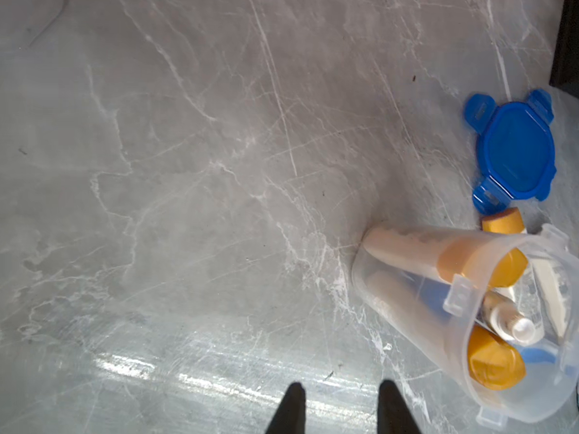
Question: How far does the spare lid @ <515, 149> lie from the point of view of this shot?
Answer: 27.2 cm.

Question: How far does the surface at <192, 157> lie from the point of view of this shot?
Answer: 23.4 cm.

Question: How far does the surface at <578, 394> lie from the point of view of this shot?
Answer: 31.7 cm.

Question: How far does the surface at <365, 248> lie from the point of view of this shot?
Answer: 25.2 cm.

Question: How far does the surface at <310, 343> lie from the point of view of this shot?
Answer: 25.8 cm.

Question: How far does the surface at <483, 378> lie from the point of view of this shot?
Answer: 14.7 cm.

